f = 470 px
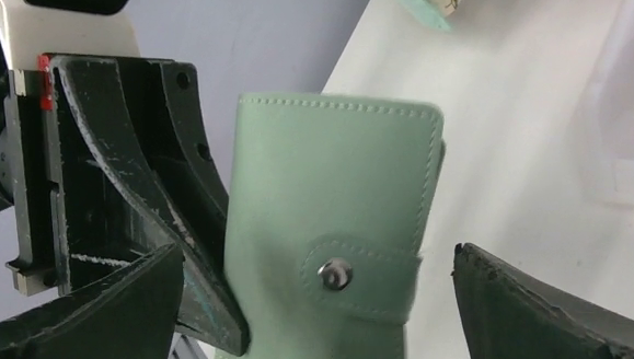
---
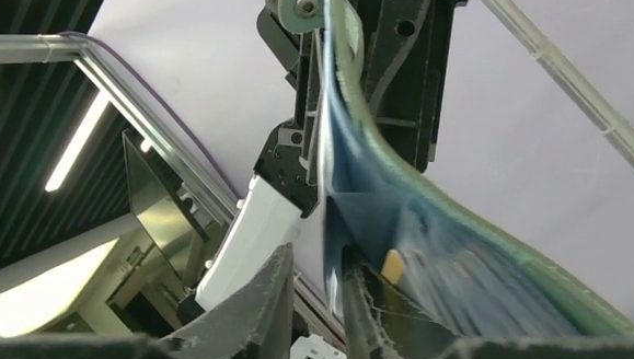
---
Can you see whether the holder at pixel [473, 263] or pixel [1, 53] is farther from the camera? pixel [1, 53]
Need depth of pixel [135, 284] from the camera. 5.013 m
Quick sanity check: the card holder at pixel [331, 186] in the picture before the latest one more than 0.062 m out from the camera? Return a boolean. true
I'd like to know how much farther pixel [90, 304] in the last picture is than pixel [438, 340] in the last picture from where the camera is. 4.649 m
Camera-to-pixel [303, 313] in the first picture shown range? 0.148 m
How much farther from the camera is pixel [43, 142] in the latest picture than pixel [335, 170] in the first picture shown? 3.000 m
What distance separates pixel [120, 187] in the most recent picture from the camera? 4.362 m
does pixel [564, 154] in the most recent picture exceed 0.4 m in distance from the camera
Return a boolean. true
